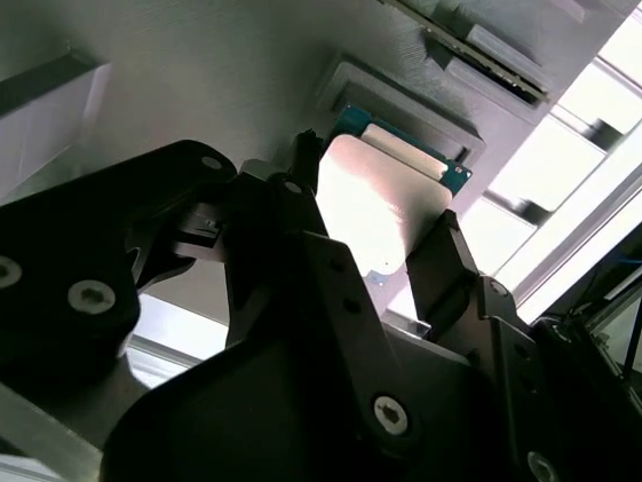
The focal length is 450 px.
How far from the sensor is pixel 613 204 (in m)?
0.182

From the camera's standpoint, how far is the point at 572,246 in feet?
0.640

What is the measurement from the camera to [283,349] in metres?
0.076

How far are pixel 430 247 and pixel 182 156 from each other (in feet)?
0.265

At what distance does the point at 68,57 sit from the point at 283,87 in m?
0.071

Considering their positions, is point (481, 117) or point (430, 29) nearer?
point (430, 29)

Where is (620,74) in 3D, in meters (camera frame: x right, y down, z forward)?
(0.106, -0.059, 0.155)

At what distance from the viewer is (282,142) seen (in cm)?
16.7

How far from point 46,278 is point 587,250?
0.203 meters

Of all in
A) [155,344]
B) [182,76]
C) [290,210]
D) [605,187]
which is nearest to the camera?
[290,210]

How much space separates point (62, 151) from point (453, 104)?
13.6 cm

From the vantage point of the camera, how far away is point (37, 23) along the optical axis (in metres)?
0.146

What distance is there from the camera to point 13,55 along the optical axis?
15.2cm

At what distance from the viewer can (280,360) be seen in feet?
0.242

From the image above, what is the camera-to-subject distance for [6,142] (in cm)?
11.6

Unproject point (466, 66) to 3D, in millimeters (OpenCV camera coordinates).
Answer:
(42, -50, 126)

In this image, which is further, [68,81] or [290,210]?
[68,81]

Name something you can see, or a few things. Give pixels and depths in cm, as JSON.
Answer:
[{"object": "cpu", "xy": [386, 199], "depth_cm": 14.2}]
